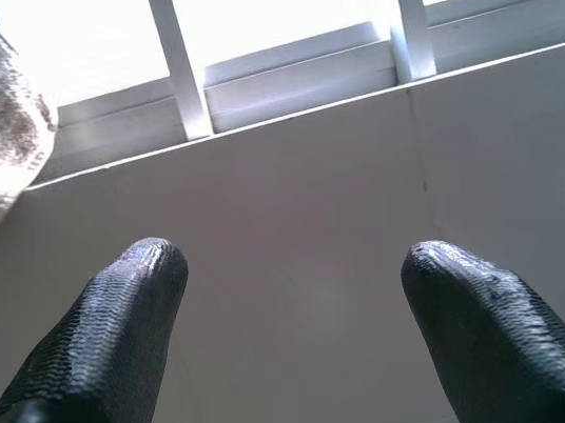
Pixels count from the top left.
**Question:** is pixel (37,233) further away than 10 centimetres from cam
**Answer:** Yes

**Question:** What's the straight distance from pixel (513,69) over to pixel (37,233), in centimetres? Roughly is fine. Don't use digits.
**Answer:** Thirty-two centimetres

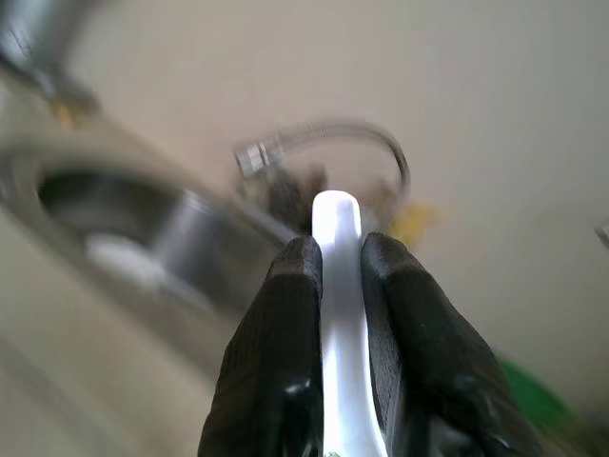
**Question:** is pixel (362,290) further away than 6 centimetres from cam
**Answer:** Yes

**Question:** What's the straight distance from pixel (362,290) over to pixel (191,386), in centimetres? Roughly is fine. Don't use digits.
**Answer:** Nineteen centimetres

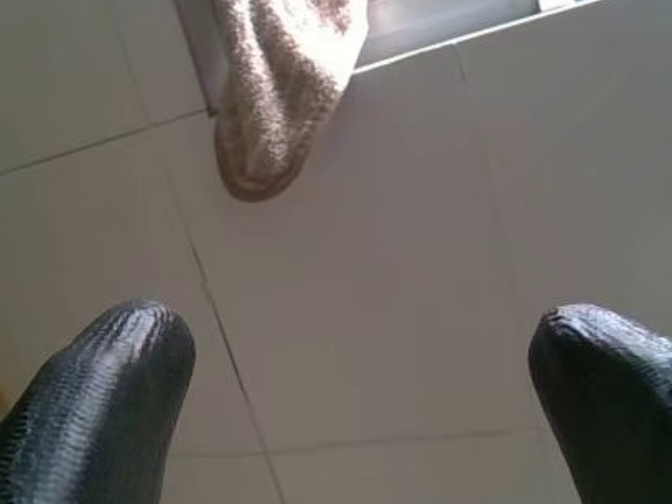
**Question:** is pixel (172,147) further away than 20 centimetres from cam
**Answer:** Yes

**Question:** What's the straight distance from pixel (155,173) over to pixel (132,387), in centimetres? Roughly is fine. Don't use digits.
**Answer:** Thirty-nine centimetres

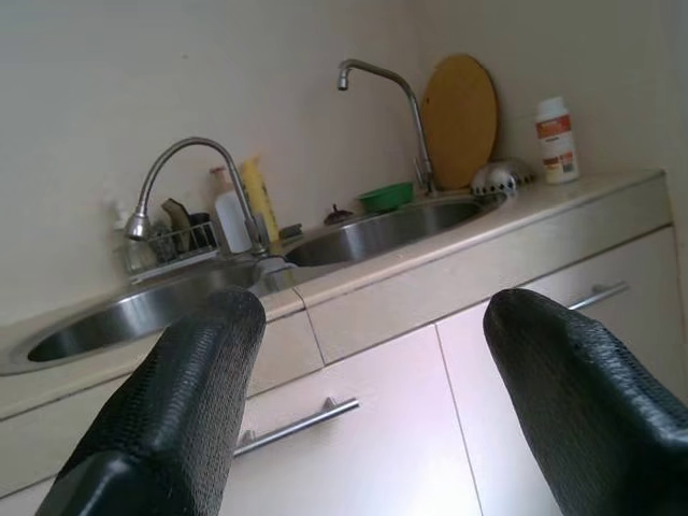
**Question:** is pixel (268,146) further away than 200 centimetres from cam
**Answer:** No

**Question:** What's the straight distance from pixel (268,146) over to pixel (181,327), in centimetres? Roughly is fine. Don't use digits.
**Answer:** Ninety-five centimetres

